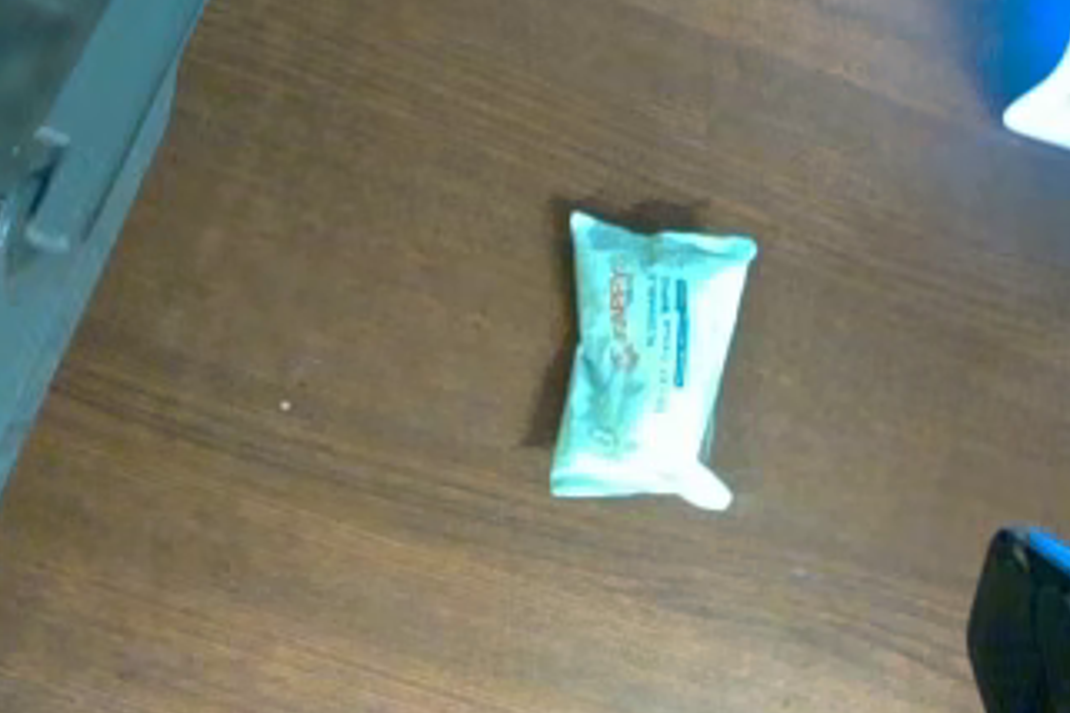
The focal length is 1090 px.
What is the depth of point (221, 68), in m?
0.502
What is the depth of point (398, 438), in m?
0.480
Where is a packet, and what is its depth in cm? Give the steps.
Position in the image: (661, 281)
Endpoints: (639, 492), (663, 233)
Span in pixels = √((663 - 639)² + (492 - 233)²) = 260 px
Real span ≈ 11.8 cm
Distance = focal length · real span / span in pixels = 1090 · 11.8 / 260 = 49.5 cm
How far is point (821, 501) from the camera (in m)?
0.509
